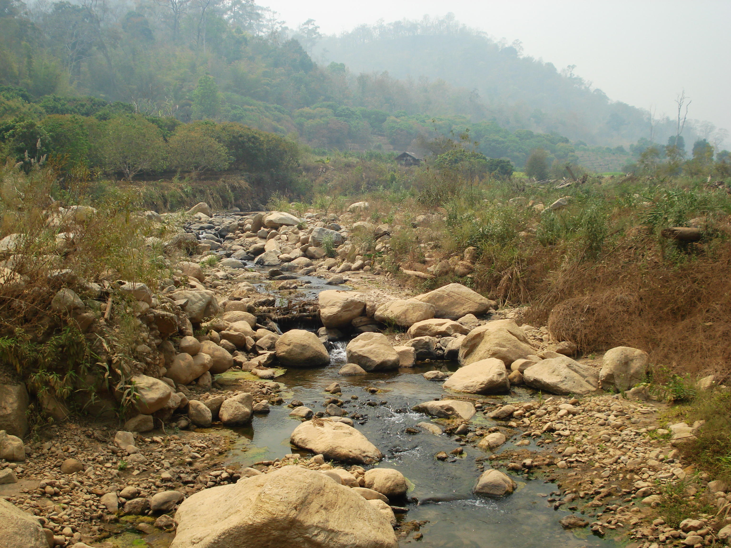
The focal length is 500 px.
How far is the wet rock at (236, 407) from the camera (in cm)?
427.7
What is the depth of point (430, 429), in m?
4.371
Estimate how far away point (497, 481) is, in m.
3.398
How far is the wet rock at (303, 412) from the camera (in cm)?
459.0
